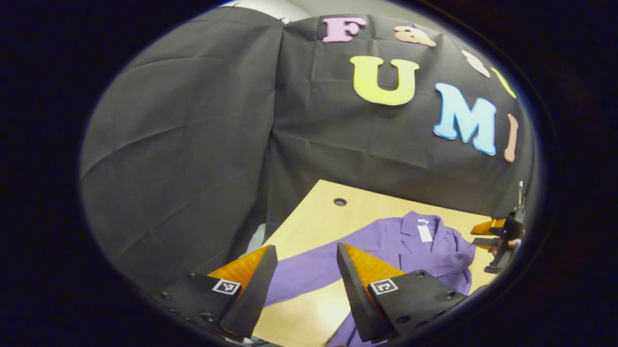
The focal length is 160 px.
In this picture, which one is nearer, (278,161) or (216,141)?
(216,141)

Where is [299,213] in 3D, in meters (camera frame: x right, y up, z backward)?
(-0.041, -0.150, -0.576)

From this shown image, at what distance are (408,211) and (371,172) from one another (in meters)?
0.30

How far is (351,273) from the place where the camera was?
0.273ft

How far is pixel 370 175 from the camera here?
2.549ft

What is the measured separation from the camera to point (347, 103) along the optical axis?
69.2 centimetres

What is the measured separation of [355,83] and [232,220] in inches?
45.33

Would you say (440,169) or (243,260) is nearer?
(243,260)

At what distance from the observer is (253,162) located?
0.95 m

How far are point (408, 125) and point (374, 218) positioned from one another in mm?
515

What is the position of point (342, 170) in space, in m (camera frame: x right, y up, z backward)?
(0.180, 0.051, -0.846)

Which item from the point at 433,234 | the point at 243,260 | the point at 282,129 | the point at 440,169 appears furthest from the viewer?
the point at 282,129

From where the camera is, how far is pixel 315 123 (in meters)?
0.81

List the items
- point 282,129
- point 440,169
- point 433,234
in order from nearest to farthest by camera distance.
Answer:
point 433,234 → point 440,169 → point 282,129

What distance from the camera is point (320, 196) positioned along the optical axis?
0.70 meters

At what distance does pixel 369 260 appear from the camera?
0.10 metres

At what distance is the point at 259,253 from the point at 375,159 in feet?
2.45

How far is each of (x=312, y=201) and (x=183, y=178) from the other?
1.991 feet

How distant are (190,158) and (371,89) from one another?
3.090 ft

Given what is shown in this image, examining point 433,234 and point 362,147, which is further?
point 362,147

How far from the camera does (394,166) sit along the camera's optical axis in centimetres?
69.4

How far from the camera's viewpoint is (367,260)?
0.10 m

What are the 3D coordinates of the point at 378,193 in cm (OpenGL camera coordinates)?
(37.9, -8.8, -78.5)
